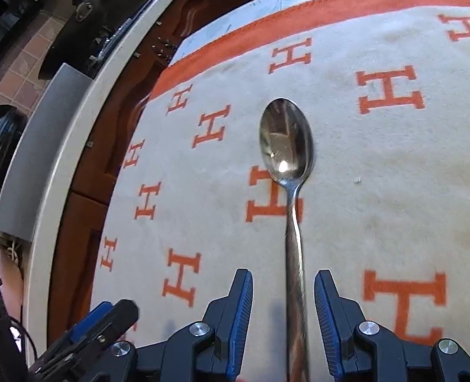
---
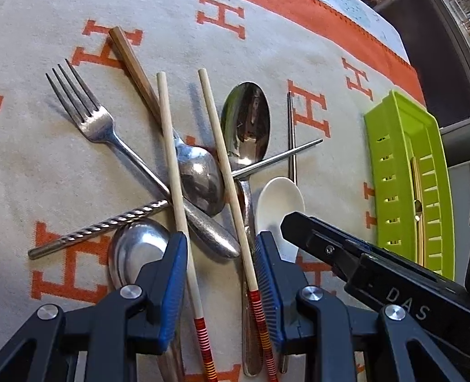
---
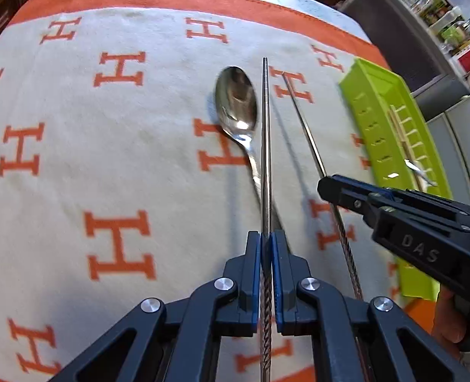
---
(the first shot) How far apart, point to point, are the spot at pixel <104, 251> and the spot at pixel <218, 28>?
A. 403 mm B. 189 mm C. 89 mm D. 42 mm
A
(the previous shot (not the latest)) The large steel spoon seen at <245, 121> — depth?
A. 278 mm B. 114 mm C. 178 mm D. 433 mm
C
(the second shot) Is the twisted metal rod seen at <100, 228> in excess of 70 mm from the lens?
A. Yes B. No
A
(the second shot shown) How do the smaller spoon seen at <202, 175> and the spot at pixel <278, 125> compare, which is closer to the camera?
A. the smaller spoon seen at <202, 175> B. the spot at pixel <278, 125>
A
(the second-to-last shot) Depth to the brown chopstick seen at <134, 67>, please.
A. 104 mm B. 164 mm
B
